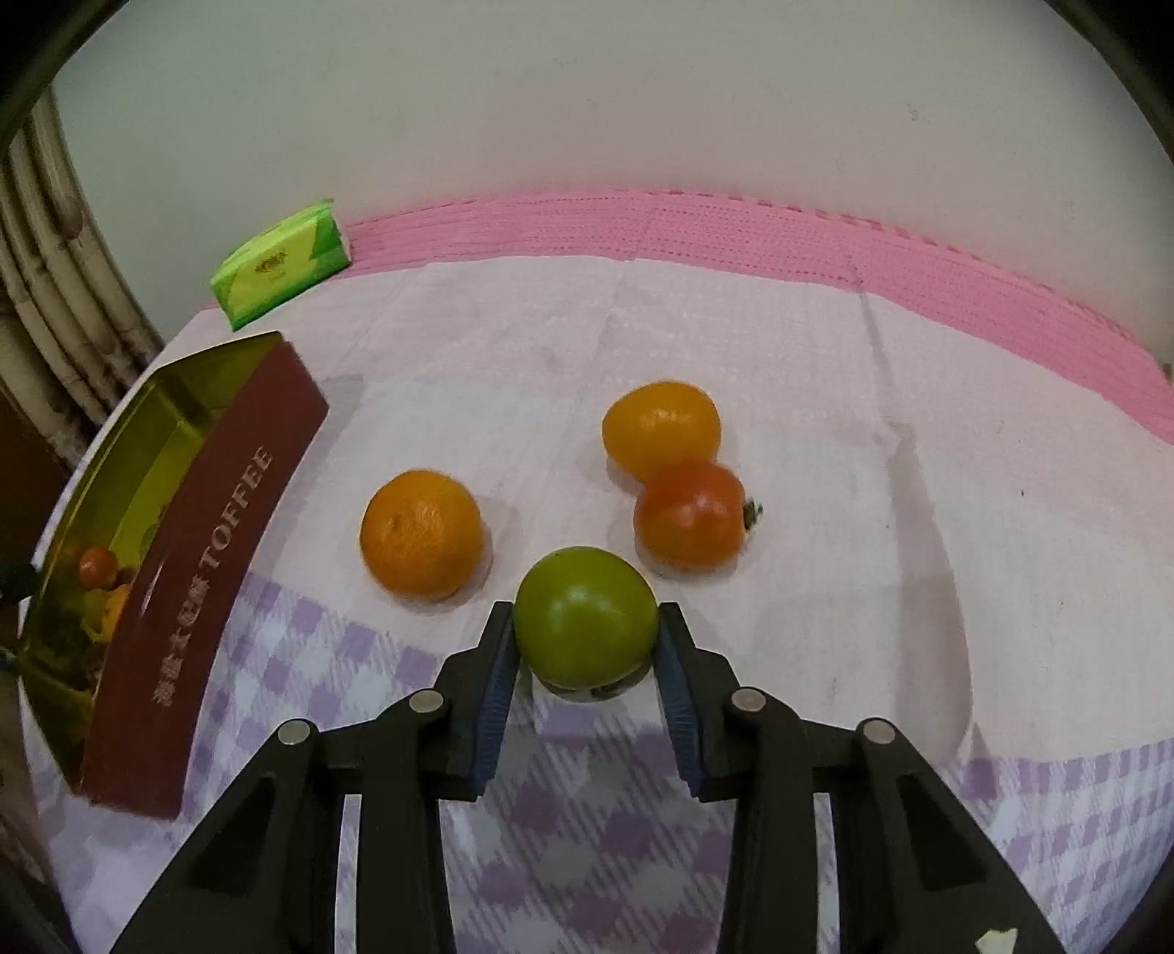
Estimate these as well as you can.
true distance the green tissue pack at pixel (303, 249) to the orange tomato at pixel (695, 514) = 39 cm
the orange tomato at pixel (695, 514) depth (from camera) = 12 cm
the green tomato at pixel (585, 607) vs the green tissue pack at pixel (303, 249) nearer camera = the green tomato
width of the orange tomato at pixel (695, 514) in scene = 3 cm
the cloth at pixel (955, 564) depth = 12 cm
